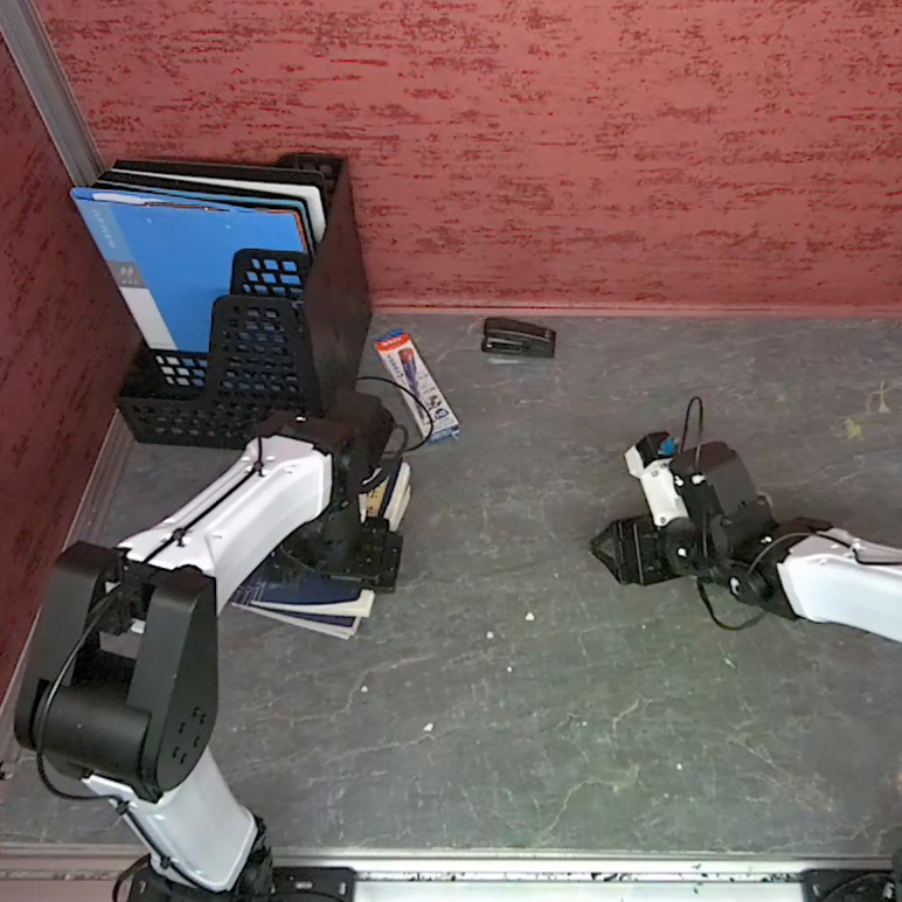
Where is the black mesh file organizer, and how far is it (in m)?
(295, 326), 0.882 m
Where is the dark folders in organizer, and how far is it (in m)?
(191, 180), 0.926 m
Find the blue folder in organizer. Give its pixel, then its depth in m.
(172, 259), 0.940 m
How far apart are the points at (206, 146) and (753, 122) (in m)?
0.670
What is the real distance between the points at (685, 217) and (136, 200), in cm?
66.8
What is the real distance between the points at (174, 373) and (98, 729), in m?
0.704
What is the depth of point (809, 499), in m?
1.044
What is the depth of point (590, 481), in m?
1.055
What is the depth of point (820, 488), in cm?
105.3
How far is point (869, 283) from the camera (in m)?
1.223
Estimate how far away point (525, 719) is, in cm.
87.2
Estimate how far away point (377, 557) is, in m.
0.816
